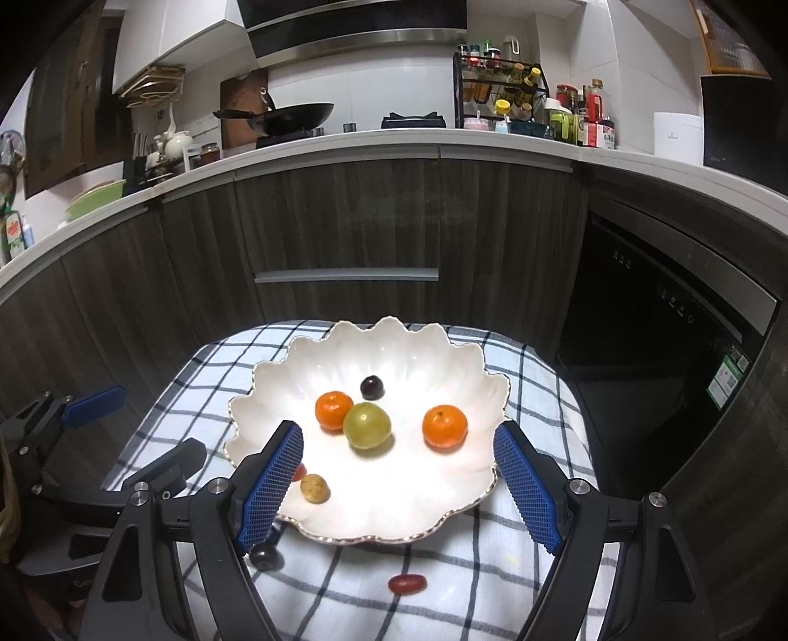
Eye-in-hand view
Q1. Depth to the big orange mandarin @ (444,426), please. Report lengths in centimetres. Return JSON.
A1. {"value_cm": 28.2}

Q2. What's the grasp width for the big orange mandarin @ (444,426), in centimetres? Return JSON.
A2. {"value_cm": 4.5}

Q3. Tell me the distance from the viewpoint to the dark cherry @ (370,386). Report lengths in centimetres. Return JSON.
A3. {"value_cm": 35.3}

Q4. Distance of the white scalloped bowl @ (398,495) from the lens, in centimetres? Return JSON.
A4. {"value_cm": 25.5}

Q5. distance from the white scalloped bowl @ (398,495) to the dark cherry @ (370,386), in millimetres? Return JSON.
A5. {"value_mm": 136}

